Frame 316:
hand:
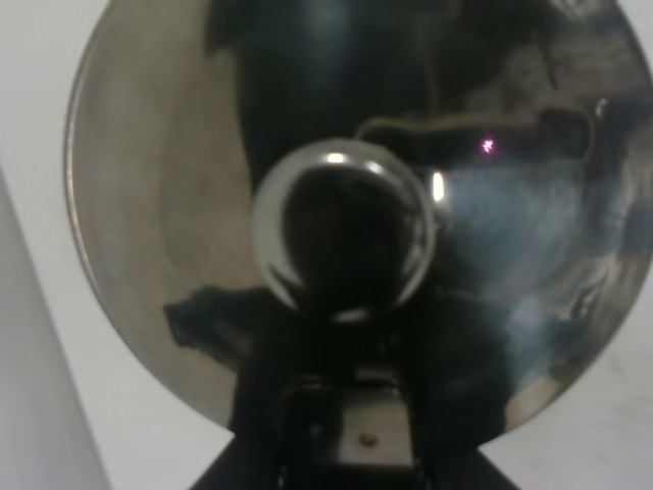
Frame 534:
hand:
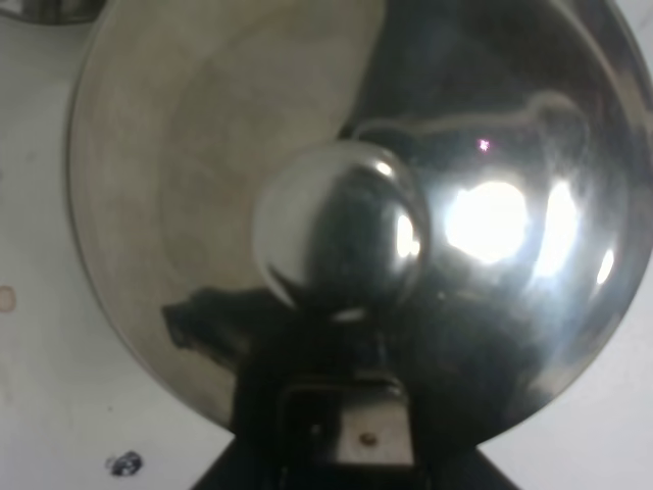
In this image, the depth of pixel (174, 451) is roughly 18.1cm.
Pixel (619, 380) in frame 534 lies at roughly 20.2cm from the camera.
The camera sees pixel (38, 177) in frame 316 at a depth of 32.4cm.
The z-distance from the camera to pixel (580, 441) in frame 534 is 20.3cm.
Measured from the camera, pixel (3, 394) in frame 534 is 17.7cm away.
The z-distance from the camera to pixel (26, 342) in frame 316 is 37.1cm.
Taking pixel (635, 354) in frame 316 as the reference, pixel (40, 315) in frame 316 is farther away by 15.8cm.
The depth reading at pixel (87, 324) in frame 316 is 33.9cm.
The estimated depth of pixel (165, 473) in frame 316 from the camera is 34.1cm.
